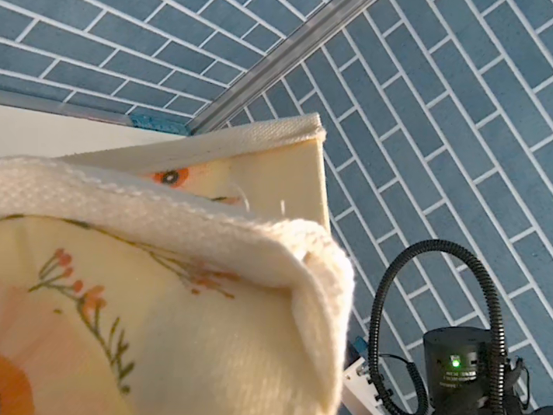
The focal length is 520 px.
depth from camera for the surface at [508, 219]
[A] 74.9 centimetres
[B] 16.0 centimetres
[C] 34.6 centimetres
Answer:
A
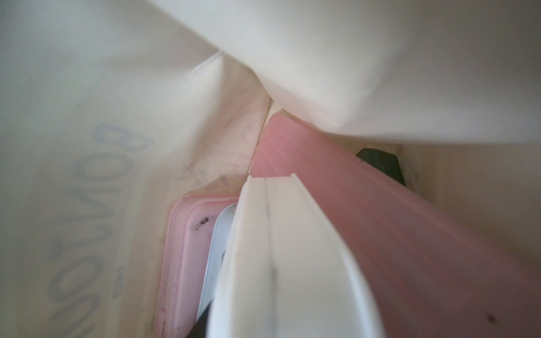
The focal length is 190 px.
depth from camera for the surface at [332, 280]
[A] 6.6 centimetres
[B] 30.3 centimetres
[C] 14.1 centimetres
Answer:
A
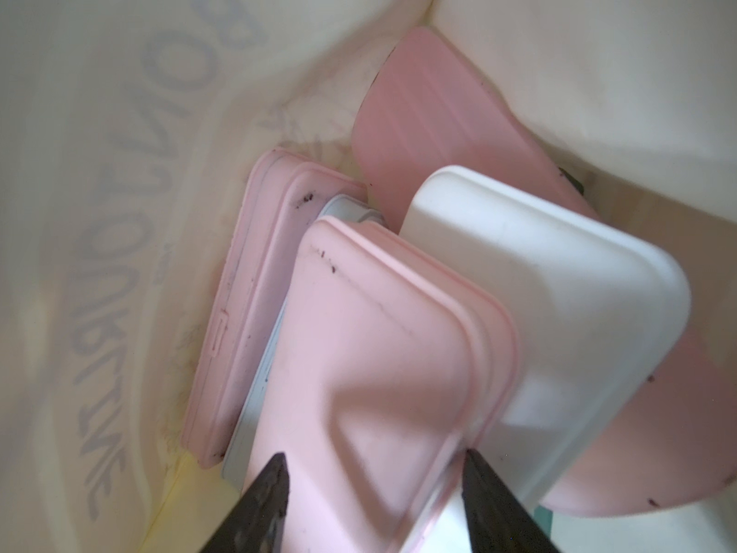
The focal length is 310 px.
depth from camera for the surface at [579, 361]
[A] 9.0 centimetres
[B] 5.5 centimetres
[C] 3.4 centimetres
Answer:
A
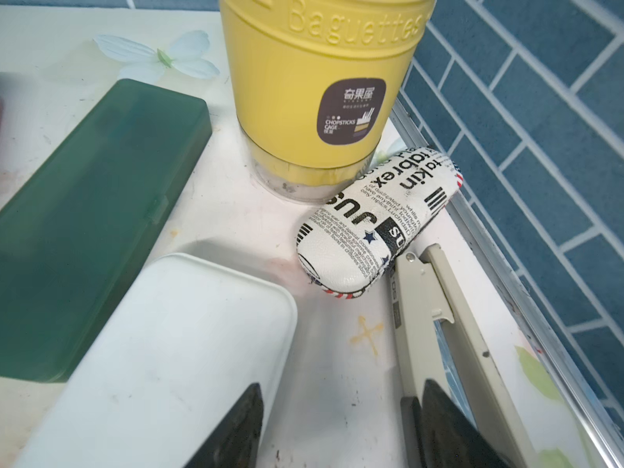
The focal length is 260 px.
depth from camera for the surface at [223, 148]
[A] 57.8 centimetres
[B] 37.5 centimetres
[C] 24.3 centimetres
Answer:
C
